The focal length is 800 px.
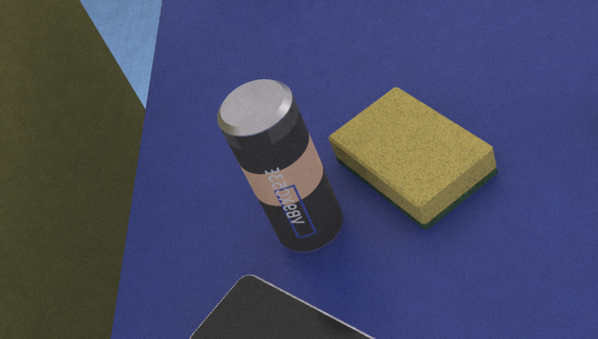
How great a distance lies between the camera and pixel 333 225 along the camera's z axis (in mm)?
594

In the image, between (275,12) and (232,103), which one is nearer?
(232,103)

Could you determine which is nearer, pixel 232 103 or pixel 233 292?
pixel 232 103

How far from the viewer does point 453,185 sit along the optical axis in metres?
0.574

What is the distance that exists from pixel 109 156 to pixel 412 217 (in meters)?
0.764

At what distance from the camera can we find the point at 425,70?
27.69 inches

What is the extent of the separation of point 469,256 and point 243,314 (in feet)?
0.540

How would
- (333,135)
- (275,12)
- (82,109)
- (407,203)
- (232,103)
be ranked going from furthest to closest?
(82,109), (275,12), (333,135), (407,203), (232,103)

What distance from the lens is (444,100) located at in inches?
26.40

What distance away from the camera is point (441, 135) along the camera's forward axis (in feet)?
1.977

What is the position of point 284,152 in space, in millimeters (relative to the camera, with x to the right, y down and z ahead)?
(-10, -11, 530)

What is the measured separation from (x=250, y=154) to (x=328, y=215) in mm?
90

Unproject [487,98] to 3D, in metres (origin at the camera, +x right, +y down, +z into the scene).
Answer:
(0.154, -0.058, 0.657)

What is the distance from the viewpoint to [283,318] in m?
0.560

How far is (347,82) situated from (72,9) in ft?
2.224

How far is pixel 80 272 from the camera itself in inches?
42.17

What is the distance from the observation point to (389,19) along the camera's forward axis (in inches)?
30.32

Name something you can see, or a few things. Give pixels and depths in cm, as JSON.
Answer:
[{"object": "can", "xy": [281, 164], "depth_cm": 53.5}]
